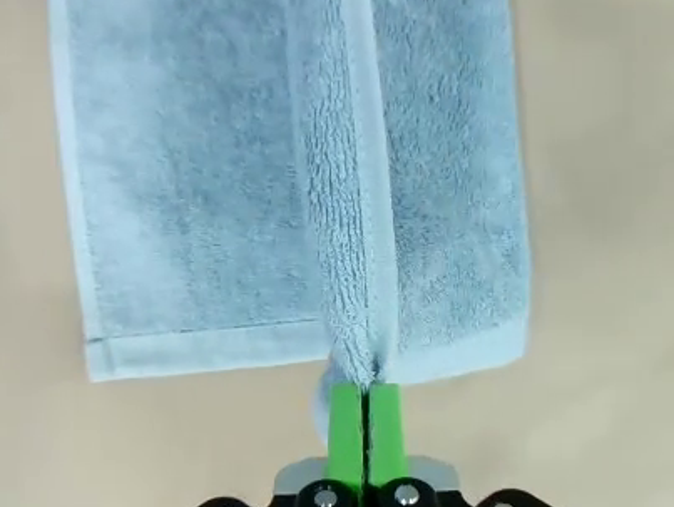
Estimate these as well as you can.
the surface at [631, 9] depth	9.8 inches.
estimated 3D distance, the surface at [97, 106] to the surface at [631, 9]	9.5 inches.
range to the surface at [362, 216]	6.0 inches.
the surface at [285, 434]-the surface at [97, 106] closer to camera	The surface at [97, 106].
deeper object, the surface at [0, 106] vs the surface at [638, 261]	The surface at [638, 261].
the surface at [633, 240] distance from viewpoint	10.8 inches.
